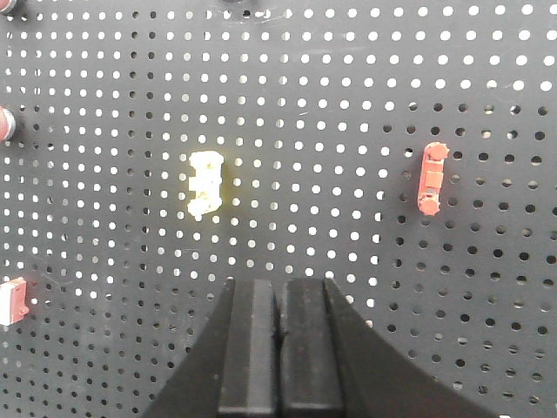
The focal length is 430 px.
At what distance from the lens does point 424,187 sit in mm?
285

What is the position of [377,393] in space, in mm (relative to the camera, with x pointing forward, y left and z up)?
(68, -15, -31)

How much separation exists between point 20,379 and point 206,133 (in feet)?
1.020

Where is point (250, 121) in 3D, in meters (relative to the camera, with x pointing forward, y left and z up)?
(0.330, 0.021, 0.057)

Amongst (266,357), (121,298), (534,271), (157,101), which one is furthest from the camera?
(121,298)

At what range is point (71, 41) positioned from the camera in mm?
374

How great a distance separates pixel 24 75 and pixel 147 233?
18.3 cm

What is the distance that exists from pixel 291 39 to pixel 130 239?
0.213 metres

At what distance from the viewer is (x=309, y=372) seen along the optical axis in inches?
3.13

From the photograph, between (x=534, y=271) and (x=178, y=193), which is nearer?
(x=534, y=271)

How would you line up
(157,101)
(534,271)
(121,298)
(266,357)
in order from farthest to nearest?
(121,298) → (157,101) → (534,271) → (266,357)

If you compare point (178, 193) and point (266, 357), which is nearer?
point (266, 357)

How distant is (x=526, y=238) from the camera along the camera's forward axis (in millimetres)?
283

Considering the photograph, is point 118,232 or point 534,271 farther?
point 118,232

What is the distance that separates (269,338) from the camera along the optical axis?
8.7 cm

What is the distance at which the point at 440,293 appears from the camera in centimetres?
30.6

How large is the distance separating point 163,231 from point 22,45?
209 mm

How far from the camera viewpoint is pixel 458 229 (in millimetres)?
295

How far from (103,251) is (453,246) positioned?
288 millimetres

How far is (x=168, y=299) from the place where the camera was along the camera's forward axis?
1.208 feet

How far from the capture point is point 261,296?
0.101m

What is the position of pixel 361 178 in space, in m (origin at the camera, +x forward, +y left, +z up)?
(0.309, -0.060, 0.013)

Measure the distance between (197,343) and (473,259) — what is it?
257 mm
